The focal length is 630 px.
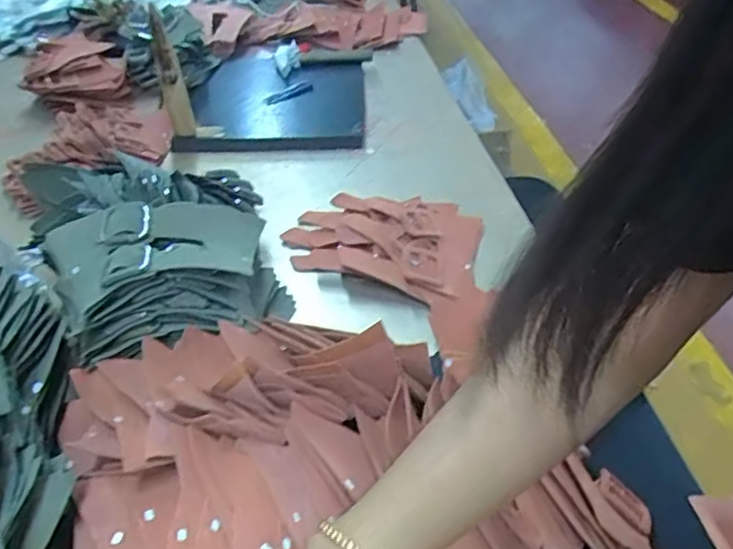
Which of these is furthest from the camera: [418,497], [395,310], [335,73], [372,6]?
[372,6]

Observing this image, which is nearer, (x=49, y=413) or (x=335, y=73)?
(x=49, y=413)

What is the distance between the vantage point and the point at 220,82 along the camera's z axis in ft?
3.743

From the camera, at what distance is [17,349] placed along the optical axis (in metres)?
0.511

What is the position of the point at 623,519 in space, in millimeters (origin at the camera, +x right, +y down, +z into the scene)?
(195, 185, 482)

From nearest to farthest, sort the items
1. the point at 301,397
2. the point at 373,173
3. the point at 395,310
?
1. the point at 301,397
2. the point at 395,310
3. the point at 373,173

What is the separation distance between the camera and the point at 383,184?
3.128 feet

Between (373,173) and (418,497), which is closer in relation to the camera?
(418,497)

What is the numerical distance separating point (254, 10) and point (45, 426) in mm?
1091

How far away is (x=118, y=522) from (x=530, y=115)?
212.6cm

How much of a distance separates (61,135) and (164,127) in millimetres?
209

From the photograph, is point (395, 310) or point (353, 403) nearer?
point (353, 403)

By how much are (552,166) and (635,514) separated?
6.077ft

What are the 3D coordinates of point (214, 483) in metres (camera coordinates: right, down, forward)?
(-0.111, 0.153, 0.456)

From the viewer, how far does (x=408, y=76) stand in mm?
1191

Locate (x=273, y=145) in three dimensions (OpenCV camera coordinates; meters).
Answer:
(-0.150, -0.207, 1.005)

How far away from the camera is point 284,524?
17.60 inches

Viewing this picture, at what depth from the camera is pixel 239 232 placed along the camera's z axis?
63.4 centimetres

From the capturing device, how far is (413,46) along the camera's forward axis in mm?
1272

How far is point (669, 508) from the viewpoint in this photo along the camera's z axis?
477mm

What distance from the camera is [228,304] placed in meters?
0.587

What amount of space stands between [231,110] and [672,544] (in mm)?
882

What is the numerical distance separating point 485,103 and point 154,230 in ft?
3.771
